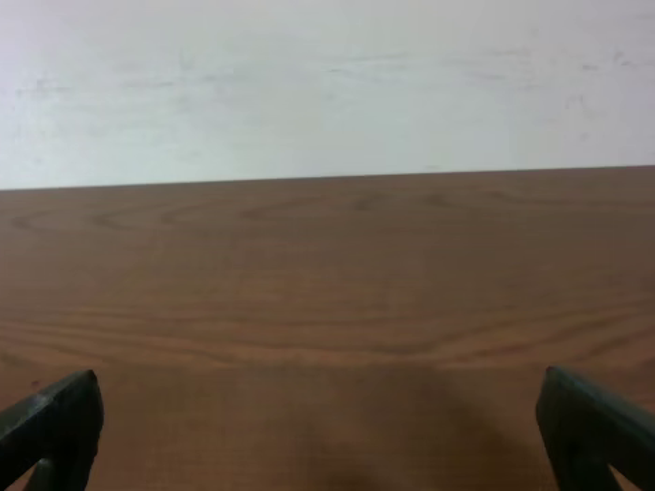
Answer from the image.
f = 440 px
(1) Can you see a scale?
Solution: nope
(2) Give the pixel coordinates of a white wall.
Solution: x=321, y=82
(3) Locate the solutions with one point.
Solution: I don't see the solutions anywhere in the frame.
